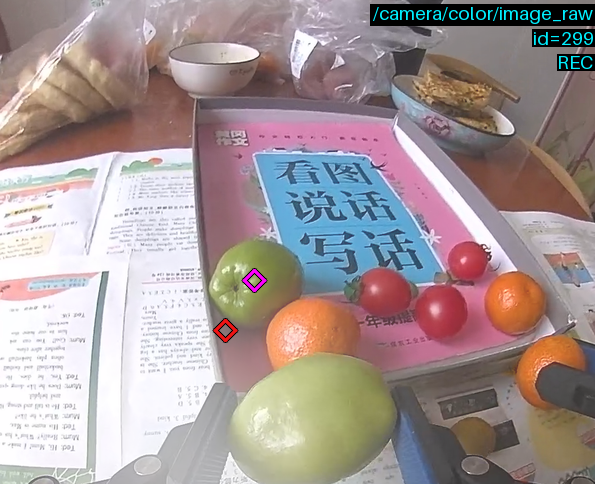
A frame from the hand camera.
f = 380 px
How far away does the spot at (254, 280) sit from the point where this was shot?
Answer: 167 millimetres.
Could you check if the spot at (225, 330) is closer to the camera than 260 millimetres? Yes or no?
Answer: Yes.
